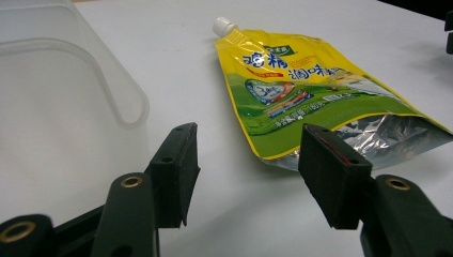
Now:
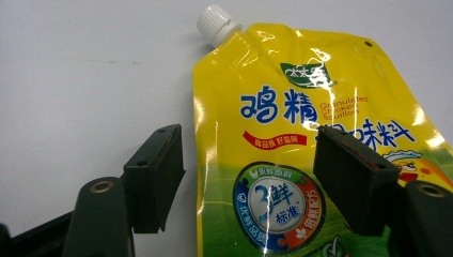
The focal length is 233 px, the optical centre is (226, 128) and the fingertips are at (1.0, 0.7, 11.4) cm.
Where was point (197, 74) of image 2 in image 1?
[216, 46]
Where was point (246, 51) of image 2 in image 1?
[242, 38]
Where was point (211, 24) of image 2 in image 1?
[220, 26]
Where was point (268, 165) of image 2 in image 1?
[263, 81]
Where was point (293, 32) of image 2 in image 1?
[268, 34]
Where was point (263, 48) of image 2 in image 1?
[252, 39]
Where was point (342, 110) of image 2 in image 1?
[302, 62]
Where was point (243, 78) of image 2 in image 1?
[242, 49]
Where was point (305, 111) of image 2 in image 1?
[280, 62]
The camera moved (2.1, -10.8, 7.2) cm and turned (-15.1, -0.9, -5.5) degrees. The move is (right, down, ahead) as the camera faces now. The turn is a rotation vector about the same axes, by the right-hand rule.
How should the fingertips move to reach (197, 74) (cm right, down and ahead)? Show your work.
In image 1: (216, 46)
Lens distortion: small
With the camera's turn undone = (216, 46) rotated by (15.1, 0.9, 5.5) degrees = (231, -32)
Parallax in y = -32 - 74 = -106 px
Pixels from centre = -32 - 128 = -160 px
Depth = (focal length × move down - pixels from centre × move ahead) / parallax = (233 × (-10.8) - (-160) × 7.2) / (-106) = (-2516.4 - (-1152)) / (-106) = -1364.4 / (-106) = 12.9 cm
Right of the camera = (x - centre x) × depth / focal length = (197 - 226) × 12.9 / 233 = -1.6 cm
Down from the camera = (y - centre y) × depth / focal length = (74 - 128) × 12.9 / 233 = -3.0 cm
From the fingertips = (right, down, depth) - fingertips = (-1.6, -3.0, 12.9) - (1.0, 0.7, 11.4) = (-2.6, -3.7, 1.5) cm
Between the fingers? no
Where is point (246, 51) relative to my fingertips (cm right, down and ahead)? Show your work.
In image 1: (242, 38)
Lens distortion: small
With the camera's turn undone = (242, 38) rotated by (15.1, 0.9, 5.5) degrees = (262, -40)
Parallax in y = -40 - 51 = -91 px
Pixels from centre = -40 - 128 = -168 px
Depth = (focal length × move down - pixels from centre × move ahead) / parallax = (233 × (-10.8) - (-168) × 7.2) / (-91) = (-2516.4 - (-1209.6)) / (-91) = -1306.8 / (-91) = 14.4 cm
Right of the camera = (x - centre x) × depth / focal length = (246 - 226) × 14.4 / 233 = 1.2 cm
Down from the camera = (y - centre y) × depth / focal length = (51 - 128) × 14.4 / 233 = -4.8 cm
From the fingertips = (right, down, depth) - fingertips = (1.2, -4.8, 14.4) - (1.0, 0.7, 11.4) = (0.2, -5.5, 3.0) cm
Between the fingers? no
